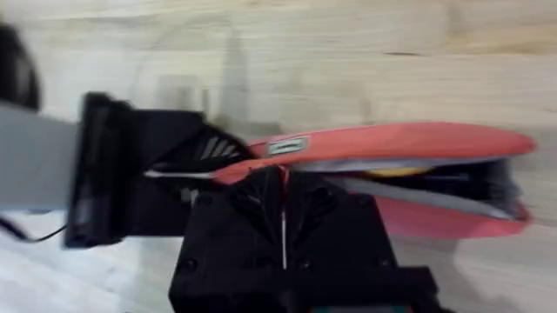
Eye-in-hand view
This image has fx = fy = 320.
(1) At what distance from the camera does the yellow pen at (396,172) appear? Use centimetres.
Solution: Around 22.4 cm.
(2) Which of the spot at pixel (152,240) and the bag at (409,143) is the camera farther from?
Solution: The spot at pixel (152,240).
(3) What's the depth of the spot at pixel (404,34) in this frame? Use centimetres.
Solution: Around 29.8 cm.
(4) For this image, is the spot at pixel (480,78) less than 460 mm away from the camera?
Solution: Yes.
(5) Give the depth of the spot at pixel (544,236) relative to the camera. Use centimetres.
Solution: Around 25.1 cm.
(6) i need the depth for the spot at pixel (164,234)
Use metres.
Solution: Around 0.217 m.
